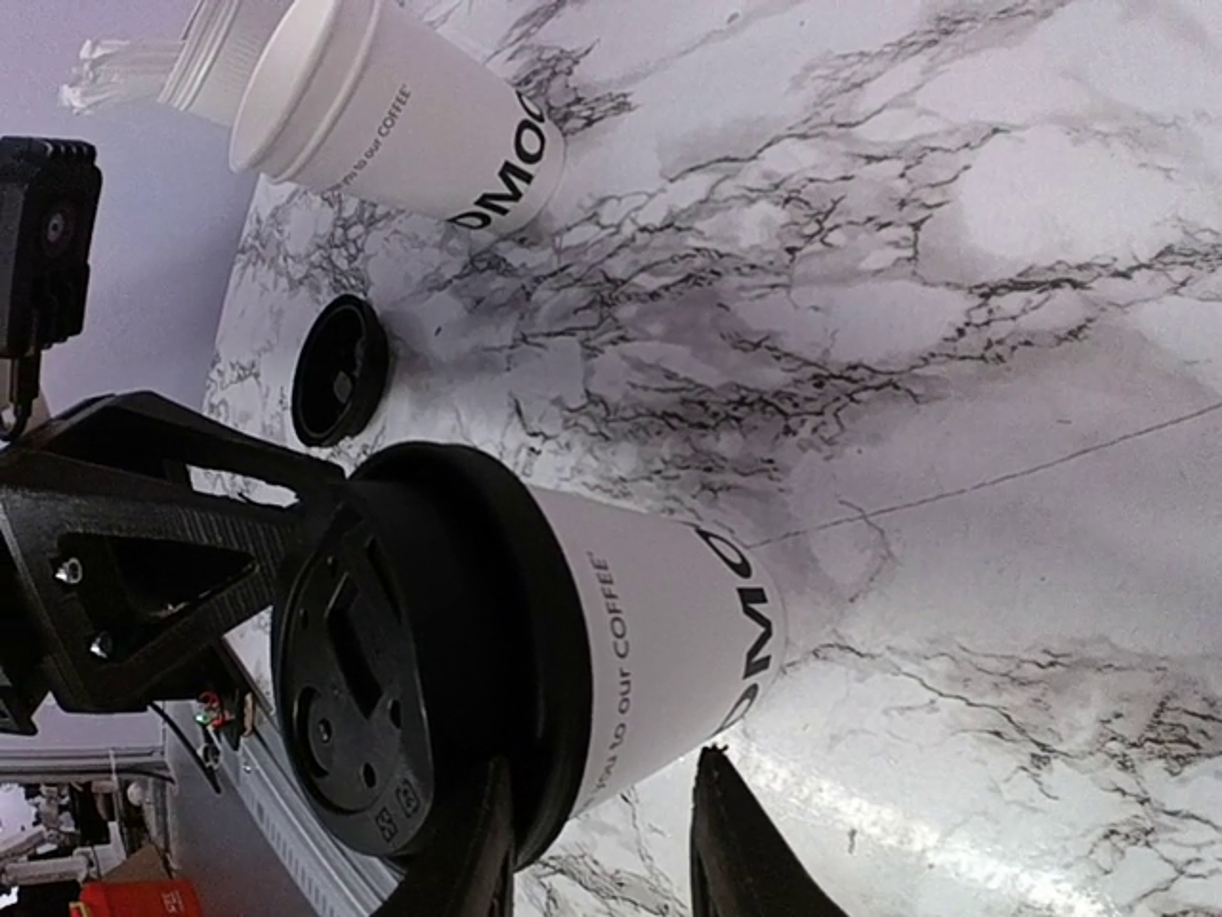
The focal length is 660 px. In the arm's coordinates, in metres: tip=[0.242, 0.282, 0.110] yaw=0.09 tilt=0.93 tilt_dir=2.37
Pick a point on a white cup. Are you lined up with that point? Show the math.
White cup: at (363, 106)
Going straight down, the gripper lands at: (603, 786)
Error right in the picture ≈ -0.103 m
Error up in the picture ≈ 0.188 m
Picture right, in the arm's axes = (cos(yaw), sin(yaw)) = (cos(0.09), sin(0.09)) = (0.996, 0.090)
Picture up, in the arm's axes = (-sin(yaw), cos(yaw)) = (-0.090, 0.996)
Move = error right × picture right + error up × picture up = -0.103 × (0.996, 0.090) + 0.188 × (-0.090, 0.996) = (-0.120, 0.178) m
New position = tip + move = (0.242, 0.282) + (-0.120, 0.178) = (0.122, 0.460) m
Length of the move = √((-0.120)² + 0.178²) = 0.215 m
Lined up (within 0.02 m)? 0.215 ≥ 0.02, so no
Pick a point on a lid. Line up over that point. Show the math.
Lid: at (329, 381)
Going straight down, the gripper lands at: (603, 786)
Error right in the picture ≈ -0.294 m
Error up in the picture ≈ 0.152 m
Picture right, in the arm's axes = (cos(yaw), sin(yaw)) = (cos(0.09), sin(0.09)) = (0.996, 0.090)
Picture up, in the arm's axes = (-sin(yaw), cos(yaw)) = (-0.090, 0.996)
Move = error right × picture right + error up × picture up = -0.294 × (0.996, 0.090) + 0.152 × (-0.090, 0.996) = (-0.307, 0.125) m
New position = tip + move = (0.242, 0.282) + (-0.307, 0.125) = (-0.065, 0.407) m
Length of the move = √((-0.307)² + 0.125²) = 0.331 m
Lined up to begin with (within 0.02 m)? 0.331 ≥ 0.02, so no
